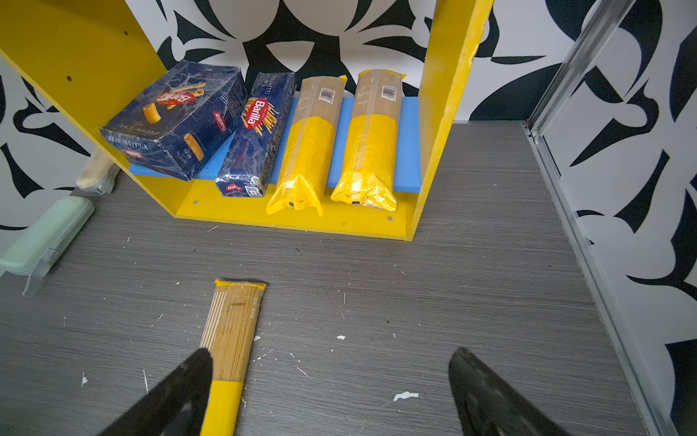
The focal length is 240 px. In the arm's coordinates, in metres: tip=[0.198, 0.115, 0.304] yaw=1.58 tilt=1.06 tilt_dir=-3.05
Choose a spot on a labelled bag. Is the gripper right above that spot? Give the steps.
Labelled bag: at (306, 162)
Spot straight below the gripper: (362, 381)
Error right in the picture ≈ -0.050 m
Error up in the picture ≈ 0.226 m
Picture right, in the arm's axes = (cos(yaw), sin(yaw)) = (cos(1.58), sin(1.58)) = (-0.009, 1.000)
Picture up, in the arm's axes = (-sin(yaw), cos(yaw)) = (-1.000, -0.009)
Move = error right · picture right + error up · picture up = -0.050 · (-0.009, 1.000) + 0.226 · (-1.000, -0.009) = (-0.226, -0.052) m
Target = tip + move = (0.198, 0.115) + (-0.226, -0.052) = (-0.028, 0.063) m
Distance to move = √((-0.226)² + (-0.052)²) = 0.232 m
Lined up (within 0.02 m)? 0.232 ≥ 0.02, so no
